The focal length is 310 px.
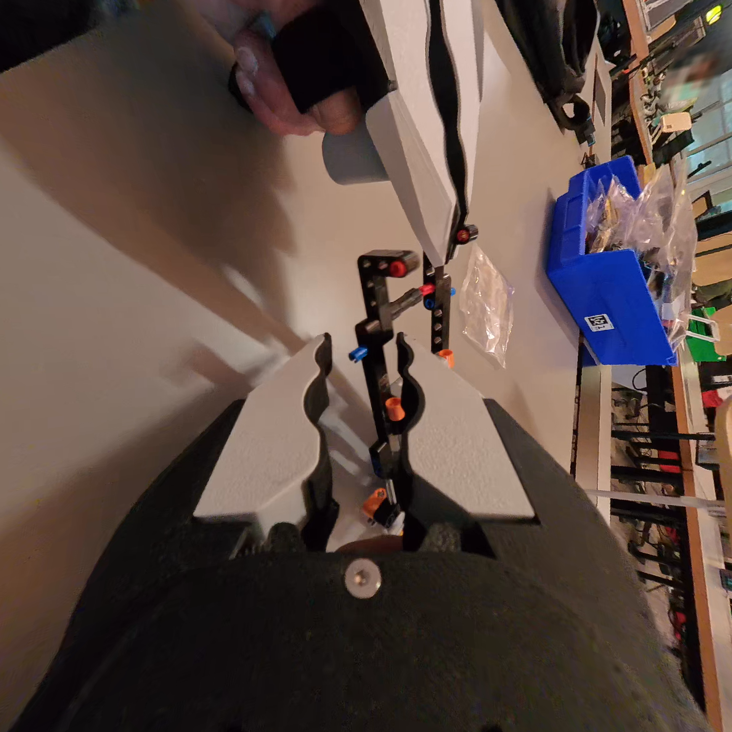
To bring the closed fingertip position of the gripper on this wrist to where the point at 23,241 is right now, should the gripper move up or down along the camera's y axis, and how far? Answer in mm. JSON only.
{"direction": "up", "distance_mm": 33}

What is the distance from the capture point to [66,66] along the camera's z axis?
0.132 meters

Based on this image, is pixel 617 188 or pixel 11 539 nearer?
pixel 11 539

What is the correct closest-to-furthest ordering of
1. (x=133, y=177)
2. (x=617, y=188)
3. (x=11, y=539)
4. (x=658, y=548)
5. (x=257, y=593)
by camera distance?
(x=257, y=593) < (x=11, y=539) < (x=133, y=177) < (x=617, y=188) < (x=658, y=548)

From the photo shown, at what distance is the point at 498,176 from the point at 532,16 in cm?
35.9

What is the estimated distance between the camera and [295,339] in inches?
7.31

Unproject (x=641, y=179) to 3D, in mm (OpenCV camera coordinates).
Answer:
(2053, -1390, 2292)

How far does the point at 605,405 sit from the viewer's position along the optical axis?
0.575 m

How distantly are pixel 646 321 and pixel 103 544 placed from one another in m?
0.640

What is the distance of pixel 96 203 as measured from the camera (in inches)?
5.24

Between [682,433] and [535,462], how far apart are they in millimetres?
1836

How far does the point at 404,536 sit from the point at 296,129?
0.842ft

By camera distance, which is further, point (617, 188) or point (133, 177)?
point (617, 188)

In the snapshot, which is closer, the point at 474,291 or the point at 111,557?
the point at 111,557

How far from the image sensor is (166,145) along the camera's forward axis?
6.06 inches

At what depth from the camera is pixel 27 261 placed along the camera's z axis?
117 mm

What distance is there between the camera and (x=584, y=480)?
0.454m

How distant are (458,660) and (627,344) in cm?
64.6

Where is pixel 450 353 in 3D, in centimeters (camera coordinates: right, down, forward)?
(4.6, -0.7, 16.9)

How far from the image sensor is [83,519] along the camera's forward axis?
11.8 cm

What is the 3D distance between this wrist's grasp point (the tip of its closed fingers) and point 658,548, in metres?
4.932

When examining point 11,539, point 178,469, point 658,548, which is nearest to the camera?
point 178,469

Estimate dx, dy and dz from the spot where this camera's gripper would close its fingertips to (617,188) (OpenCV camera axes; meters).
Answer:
(0.389, -0.261, 0.324)

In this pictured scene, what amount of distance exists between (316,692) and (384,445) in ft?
0.372

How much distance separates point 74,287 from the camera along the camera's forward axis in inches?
4.93

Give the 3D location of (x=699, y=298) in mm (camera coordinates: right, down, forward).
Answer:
(1959, -395, 1802)

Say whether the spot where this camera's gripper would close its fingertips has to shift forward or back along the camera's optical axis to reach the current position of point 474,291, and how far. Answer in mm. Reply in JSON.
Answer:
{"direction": "forward", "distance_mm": 166}
